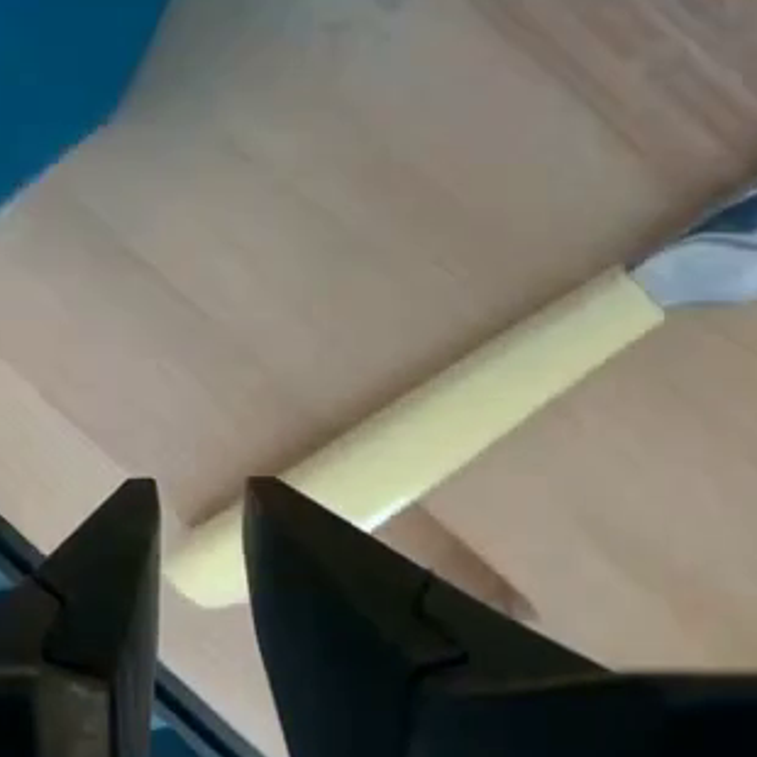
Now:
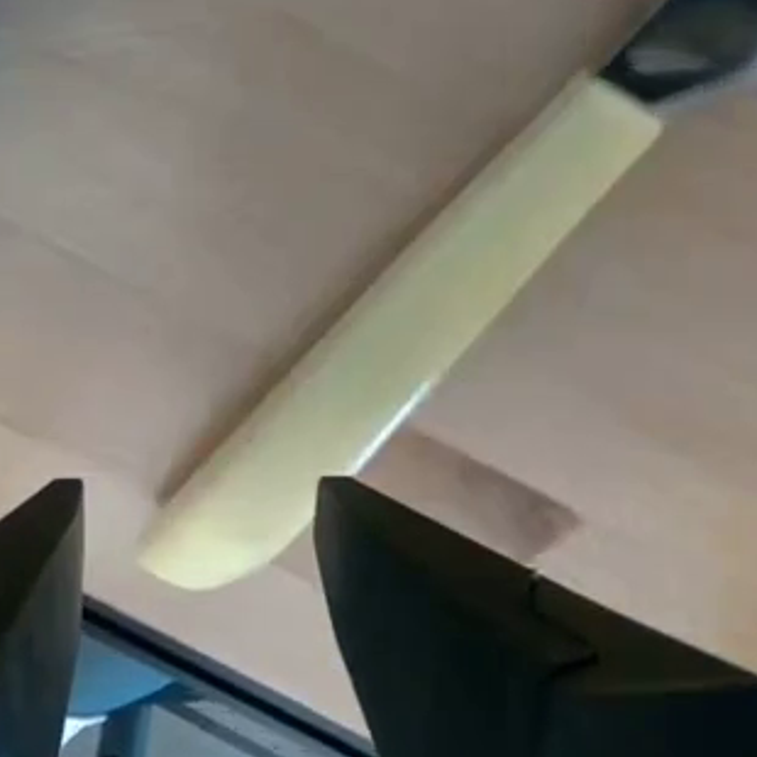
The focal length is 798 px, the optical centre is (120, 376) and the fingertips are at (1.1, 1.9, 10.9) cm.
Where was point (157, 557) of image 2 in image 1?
[178, 571]
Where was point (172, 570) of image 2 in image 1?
[189, 583]
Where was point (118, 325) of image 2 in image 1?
[207, 368]
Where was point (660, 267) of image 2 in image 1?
[641, 422]
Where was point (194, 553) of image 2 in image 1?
[213, 571]
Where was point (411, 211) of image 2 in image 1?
[471, 333]
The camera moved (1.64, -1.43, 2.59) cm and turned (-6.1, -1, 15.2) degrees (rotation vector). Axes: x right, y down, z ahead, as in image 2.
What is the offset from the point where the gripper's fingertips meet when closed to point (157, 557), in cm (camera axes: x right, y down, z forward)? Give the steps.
In image 1: (178, 571)
Lens distortion: small
With the camera's turn undone = (178, 571) rotated by (6.1, 1, -15.2) degrees = (228, 461)
Disparity in y = 461 - 557 = -96 px
Pixels from centre = 461 - 376 = 85 px
Depth = (focal length · move down - pixels from centre · move ahead) / disparity = (798 · (-1.43) - 85 · 2.59) / (-96) = (-1141.14 - 220.15) / (-96) = -1361.29 / (-96) = 14.2 cm
Right of the camera = (x - centre x) · depth / focal length = (157 - 120) · 14.2 / 798 = 0.7 cm
Down from the camera = (y - centre y) · depth / focal length = (557 - 376) · 14.2 / 798 = 3.2 cm
Offset = (right, down, depth) - fingertips = (0.7, 3.2, 14.2) - (1.1, 1.9, 10.9) = (-0.4, 1.3, 3.3) cm
Would the fingertips close on that exact spot? no
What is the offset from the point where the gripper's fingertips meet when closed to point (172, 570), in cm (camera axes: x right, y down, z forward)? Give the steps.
In image 1: (189, 583)
Lens distortion: small
With the camera's turn undone = (189, 583) rotated by (6.1, 1, -15.2) degrees = (241, 469)
Disparity in y = 469 - 570 = -101 px
Pixels from centre = 469 - 376 = 93 px
Depth = (focal length · move down - pixels from centre · move ahead) / disparity = (798 · (-1.43) - 93 · 2.59) / (-101) = (-1141.14 - 240.87) / (-101) = -1382.01 / (-101) = 13.7 cm
Right of the camera = (x - centre x) · depth / focal length = (172 - 120) · 13.7 / 798 = 0.9 cm
Down from the camera = (y - centre y) · depth / focal length = (570 - 376) · 13.7 / 798 = 3.3 cm
Offset = (right, down, depth) - fingertips = (0.9, 3.3, 13.7) - (1.1, 1.9, 10.9) = (-0.2, 1.4, 2.8) cm
Would the fingertips close on that exact spot? no
